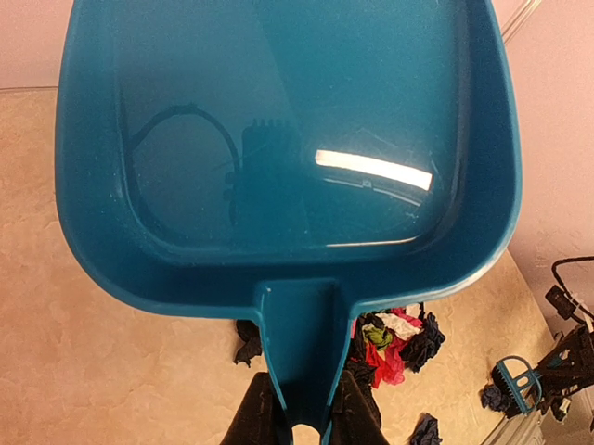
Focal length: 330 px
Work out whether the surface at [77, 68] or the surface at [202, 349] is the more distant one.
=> The surface at [202, 349].
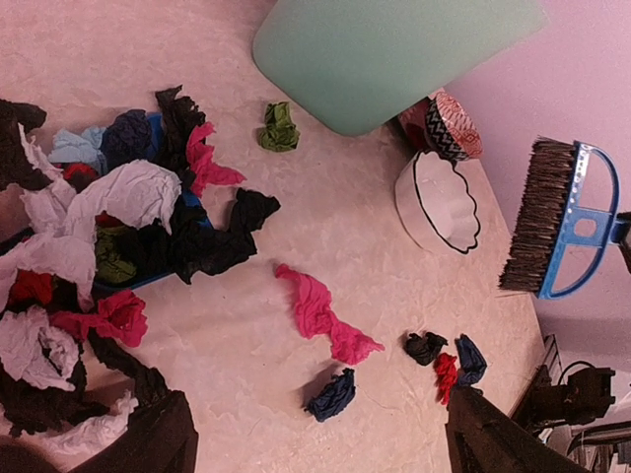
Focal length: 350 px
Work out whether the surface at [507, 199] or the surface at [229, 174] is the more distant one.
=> The surface at [507, 199].
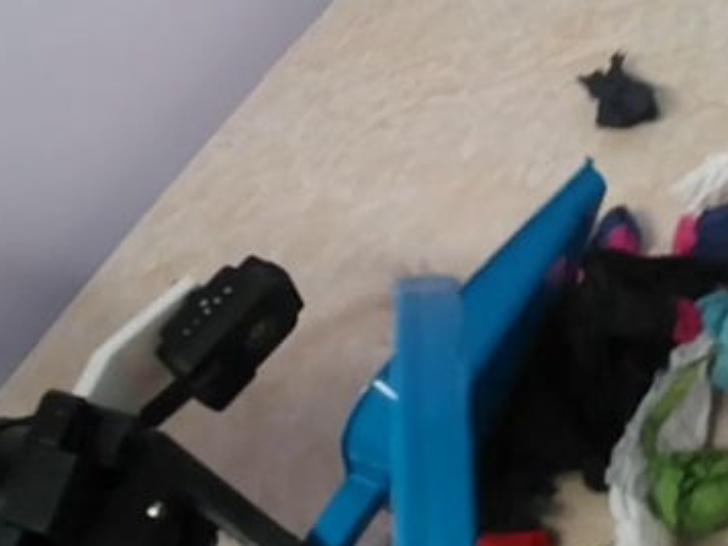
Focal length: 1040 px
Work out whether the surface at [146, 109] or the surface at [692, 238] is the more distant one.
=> The surface at [146, 109].
